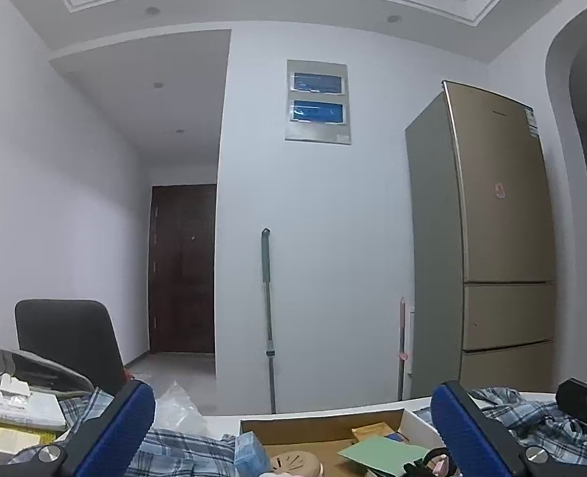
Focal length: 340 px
Between the point at (317, 248) and the point at (94, 108), the one more in the foreground is the point at (317, 248).
From the lens, the point at (174, 221) is about 13.5 feet away.
The Euclidean distance from the point at (174, 221) to the point at (94, 108) measures 6.5 feet.
The distance from the camera to the point at (191, 237) comes out to 13.4 feet.
Ranking the point at (168, 293) and the point at (364, 46) by depth, the farther comes out as the point at (168, 293).
The distance from the point at (169, 220) to the point at (168, 293) is 3.1 feet.
The point at (364, 46) lies at a distance from the point at (317, 248) of about 4.2 feet.
The distance from the camera to the point at (169, 220) is 13.4 feet.
